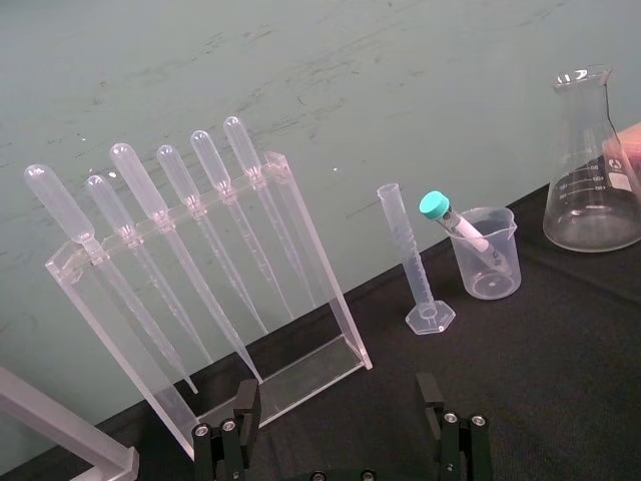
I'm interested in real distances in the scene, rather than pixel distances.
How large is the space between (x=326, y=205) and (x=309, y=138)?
11.0 centimetres

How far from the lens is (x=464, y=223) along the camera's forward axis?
31.3cm

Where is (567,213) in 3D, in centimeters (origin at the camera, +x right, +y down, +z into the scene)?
(20.4, -2.2, 33.0)

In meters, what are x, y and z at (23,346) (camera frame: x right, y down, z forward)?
(-0.434, 0.153, 0.569)

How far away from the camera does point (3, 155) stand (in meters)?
0.49

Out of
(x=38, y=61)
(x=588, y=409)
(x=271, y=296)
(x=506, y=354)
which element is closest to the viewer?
(x=588, y=409)

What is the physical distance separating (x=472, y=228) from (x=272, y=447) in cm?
22.4

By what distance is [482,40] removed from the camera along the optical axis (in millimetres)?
638

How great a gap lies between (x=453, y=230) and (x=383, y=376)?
0.13m

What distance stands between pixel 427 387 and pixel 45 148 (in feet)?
1.83

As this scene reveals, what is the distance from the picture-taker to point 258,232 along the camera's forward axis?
606 millimetres

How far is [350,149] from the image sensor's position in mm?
628

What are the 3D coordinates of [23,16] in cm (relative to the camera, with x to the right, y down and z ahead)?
(-35.0, -26.2, 46.1)

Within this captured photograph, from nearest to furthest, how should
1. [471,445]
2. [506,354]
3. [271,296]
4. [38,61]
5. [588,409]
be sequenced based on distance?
[471,445] < [588,409] < [506,354] < [38,61] < [271,296]

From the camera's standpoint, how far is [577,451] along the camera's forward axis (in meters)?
0.20

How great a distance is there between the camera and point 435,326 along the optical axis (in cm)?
31.8

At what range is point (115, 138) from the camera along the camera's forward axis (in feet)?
1.72

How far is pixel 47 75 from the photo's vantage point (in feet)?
1.58

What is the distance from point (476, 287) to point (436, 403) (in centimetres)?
19.9

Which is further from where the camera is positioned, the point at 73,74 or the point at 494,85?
the point at 494,85

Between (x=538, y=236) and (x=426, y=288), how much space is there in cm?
14.2

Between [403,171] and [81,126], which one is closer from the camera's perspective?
[81,126]
